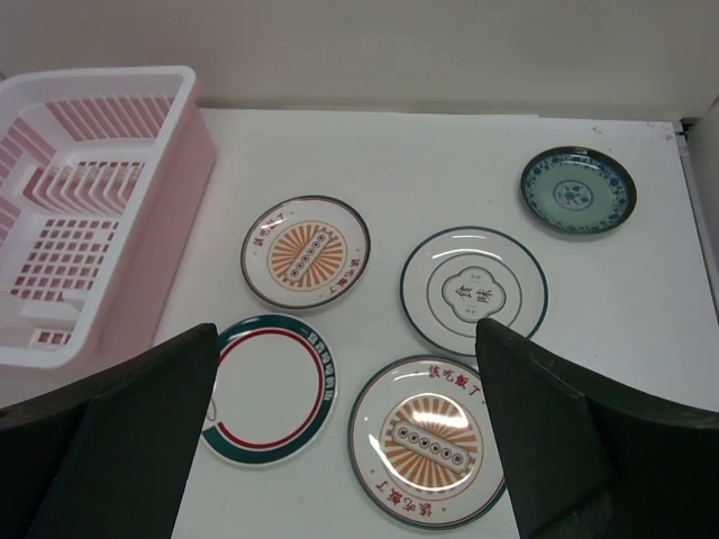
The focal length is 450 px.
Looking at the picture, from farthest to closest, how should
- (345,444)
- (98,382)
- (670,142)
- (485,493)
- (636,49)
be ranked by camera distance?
(670,142) → (636,49) → (345,444) → (485,493) → (98,382)

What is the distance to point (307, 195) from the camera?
2.152 feet

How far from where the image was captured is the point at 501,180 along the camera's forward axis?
643mm

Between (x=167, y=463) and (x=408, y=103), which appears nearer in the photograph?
(x=167, y=463)

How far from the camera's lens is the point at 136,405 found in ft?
0.311

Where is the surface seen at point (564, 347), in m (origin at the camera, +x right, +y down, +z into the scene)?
(0.238, 0.088, 0.520)

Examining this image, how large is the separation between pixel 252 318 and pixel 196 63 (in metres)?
0.444

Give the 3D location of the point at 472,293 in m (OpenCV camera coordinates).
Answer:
(0.139, 0.026, 0.561)

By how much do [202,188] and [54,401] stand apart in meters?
0.647

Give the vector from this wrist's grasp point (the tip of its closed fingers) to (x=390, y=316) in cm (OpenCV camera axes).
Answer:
(4.1, 3.6, 41.3)

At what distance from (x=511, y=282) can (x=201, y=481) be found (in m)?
0.436

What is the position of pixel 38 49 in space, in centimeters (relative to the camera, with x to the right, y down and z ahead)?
(-54.8, -37.8, 74.4)

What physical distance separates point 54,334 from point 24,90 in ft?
1.197

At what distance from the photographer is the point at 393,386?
0.513 meters

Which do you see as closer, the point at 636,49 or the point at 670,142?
the point at 636,49

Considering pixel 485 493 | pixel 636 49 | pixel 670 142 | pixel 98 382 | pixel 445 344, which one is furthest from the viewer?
pixel 670 142

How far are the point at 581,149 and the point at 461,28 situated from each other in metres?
0.242

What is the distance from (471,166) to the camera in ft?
2.168

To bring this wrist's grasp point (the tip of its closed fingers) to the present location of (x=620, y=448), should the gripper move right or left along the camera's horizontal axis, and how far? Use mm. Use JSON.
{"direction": "right", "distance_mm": 44}

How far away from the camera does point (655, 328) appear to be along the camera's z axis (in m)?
0.519

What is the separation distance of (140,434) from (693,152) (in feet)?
2.635

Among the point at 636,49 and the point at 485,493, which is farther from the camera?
the point at 636,49

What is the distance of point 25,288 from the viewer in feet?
2.064

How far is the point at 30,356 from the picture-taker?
1.394 ft

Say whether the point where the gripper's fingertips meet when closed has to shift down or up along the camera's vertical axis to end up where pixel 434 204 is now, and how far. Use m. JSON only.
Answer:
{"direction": "up", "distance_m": 0.116}

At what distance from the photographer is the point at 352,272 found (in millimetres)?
590

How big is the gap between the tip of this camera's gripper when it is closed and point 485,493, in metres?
0.386
